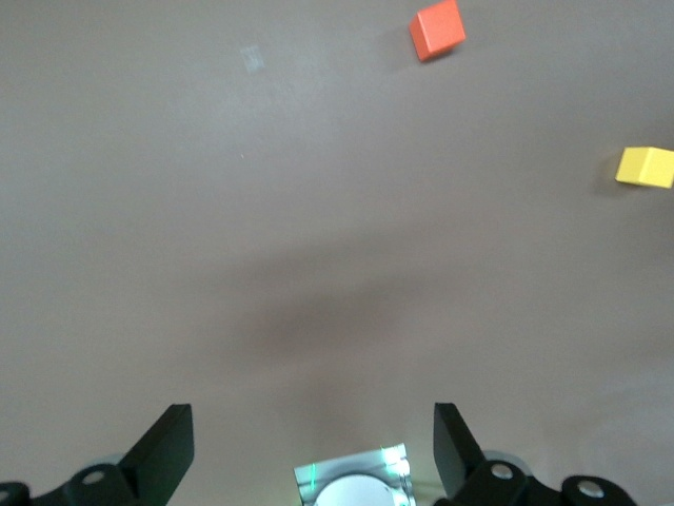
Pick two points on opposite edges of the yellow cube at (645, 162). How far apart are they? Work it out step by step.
Actual span ≈ 5.3 cm
Endpoints: (643, 186), (647, 147)
Span in the image = √((647 - 643)² + (186 - 147)²) = 39 px
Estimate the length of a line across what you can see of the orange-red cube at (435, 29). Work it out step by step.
Actual span ≈ 6.6 cm
Endpoints: (411, 40), (462, 19)
Span in the image = √((462 - 411)² + (40 - 19)²) = 55 px
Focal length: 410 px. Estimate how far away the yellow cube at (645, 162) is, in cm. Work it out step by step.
Distance from the camera = focal length · actual span / span in the image = 410 · 5.3 / 39 = 55.7 cm
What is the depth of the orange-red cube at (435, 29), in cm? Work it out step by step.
Distance from the camera = focal length · actual span / span in the image = 410 · 6.6 / 55 = 49.2 cm
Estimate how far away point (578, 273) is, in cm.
64.9
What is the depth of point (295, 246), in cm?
60.4
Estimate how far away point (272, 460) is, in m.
0.692
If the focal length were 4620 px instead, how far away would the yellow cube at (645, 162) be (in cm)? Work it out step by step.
Distance from the camera = focal length · actual span / span in the image = 4620 · 5.3 / 39 = 627.8 cm
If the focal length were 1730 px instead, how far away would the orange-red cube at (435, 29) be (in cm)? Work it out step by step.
Distance from the camera = focal length · actual span / span in the image = 1730 · 6.6 / 55 = 207.6 cm
